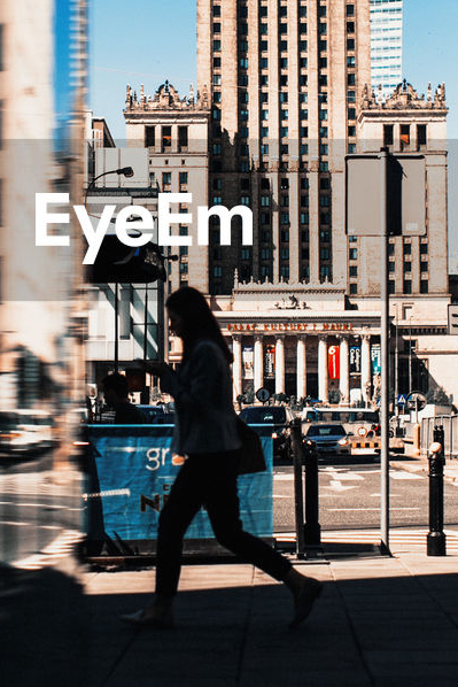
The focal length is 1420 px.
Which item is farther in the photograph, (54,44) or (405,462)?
(405,462)

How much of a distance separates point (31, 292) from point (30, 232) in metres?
0.11

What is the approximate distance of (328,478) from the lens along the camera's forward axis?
27924mm

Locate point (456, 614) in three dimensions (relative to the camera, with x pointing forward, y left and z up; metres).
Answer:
(8.38, -1.28, -1.53)

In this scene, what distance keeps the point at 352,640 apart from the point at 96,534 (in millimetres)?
3251

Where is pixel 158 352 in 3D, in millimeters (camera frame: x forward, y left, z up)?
(20474, 1005, -122)

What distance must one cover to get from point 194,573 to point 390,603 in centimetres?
189

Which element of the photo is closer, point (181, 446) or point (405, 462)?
point (181, 446)

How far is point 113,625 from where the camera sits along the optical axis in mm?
7792

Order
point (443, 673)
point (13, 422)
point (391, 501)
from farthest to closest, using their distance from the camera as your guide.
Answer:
point (391, 501)
point (443, 673)
point (13, 422)

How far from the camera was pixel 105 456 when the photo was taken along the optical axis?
10.2m

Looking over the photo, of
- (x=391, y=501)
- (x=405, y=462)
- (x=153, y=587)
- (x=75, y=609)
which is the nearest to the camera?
(x=75, y=609)

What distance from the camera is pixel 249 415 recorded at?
36294 millimetres

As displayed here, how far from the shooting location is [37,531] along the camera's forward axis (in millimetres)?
2601

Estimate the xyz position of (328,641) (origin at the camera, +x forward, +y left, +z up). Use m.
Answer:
(7.41, -0.50, -1.50)

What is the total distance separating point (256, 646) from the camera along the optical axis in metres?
7.25

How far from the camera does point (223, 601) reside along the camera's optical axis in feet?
29.1

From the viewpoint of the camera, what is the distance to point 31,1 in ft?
8.12

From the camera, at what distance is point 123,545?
10323 millimetres

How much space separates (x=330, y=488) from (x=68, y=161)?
21.5 meters

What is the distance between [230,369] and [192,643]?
144cm

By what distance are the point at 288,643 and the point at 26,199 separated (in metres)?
5.15

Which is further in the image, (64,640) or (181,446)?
(181,446)
